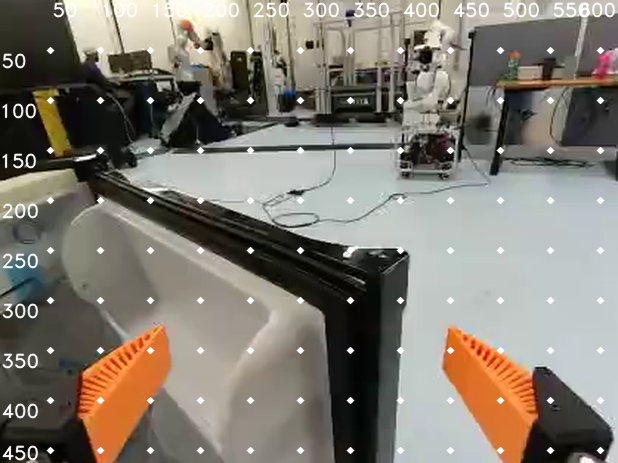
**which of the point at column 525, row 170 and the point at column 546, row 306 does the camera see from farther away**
the point at column 525, row 170

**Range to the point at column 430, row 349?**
about 3.9 ft

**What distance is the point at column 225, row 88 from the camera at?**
about 27.4 ft

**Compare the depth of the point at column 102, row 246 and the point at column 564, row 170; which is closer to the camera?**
the point at column 102, row 246

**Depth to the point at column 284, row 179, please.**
about 11.4 ft

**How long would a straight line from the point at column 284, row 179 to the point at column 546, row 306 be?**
about 8.3 ft

